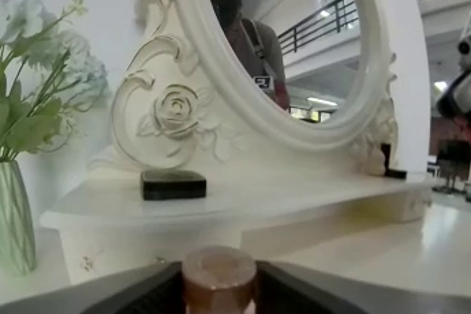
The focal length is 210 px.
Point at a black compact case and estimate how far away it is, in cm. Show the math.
Pixel: (174, 186)
Opposite edges: (141, 184), (206, 184)
Size in pixels = 206 - 141 = 65 px
Physical size ≈ 6.5 cm
Distance from the camera = focal length * physical size / size in pixels = 210 * 6.5 / 65 = 21.0 cm
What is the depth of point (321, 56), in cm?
303.6
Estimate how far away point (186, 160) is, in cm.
27.0
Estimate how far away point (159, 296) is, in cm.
7.3
